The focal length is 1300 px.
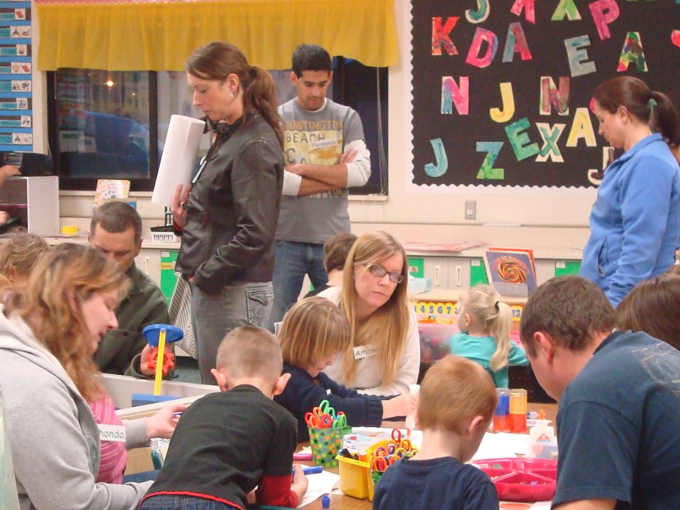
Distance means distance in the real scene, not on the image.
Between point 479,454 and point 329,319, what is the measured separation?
53cm

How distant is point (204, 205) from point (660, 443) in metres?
2.29

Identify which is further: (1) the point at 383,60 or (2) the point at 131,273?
(1) the point at 383,60

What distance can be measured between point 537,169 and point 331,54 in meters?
1.48

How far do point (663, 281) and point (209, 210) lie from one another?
190 centimetres

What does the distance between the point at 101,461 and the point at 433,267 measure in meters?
4.60

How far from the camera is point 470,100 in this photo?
26.2 feet

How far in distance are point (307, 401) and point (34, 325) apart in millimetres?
797

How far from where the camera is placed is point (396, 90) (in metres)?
8.15

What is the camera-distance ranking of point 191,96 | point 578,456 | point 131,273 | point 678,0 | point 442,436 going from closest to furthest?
point 578,456, point 442,436, point 131,273, point 678,0, point 191,96

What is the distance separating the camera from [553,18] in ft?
25.6

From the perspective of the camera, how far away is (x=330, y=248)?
4.47 metres

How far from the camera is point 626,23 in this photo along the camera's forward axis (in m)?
7.64

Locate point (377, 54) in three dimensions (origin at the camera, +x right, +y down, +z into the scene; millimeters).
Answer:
(232, -1235, 8118)

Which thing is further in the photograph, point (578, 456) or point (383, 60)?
point (383, 60)

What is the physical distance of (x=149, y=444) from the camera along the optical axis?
10.9 ft

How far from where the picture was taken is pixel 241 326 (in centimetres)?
343

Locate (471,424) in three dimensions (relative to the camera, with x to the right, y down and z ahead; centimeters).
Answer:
(27, 34, 260)

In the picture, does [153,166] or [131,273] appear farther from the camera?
[153,166]

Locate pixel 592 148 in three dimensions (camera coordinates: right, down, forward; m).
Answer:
(1.50, -0.63, 7.77)

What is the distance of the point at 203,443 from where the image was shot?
9.06ft

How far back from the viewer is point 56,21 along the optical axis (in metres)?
8.88

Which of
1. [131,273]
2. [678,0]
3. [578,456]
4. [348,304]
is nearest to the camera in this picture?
[578,456]
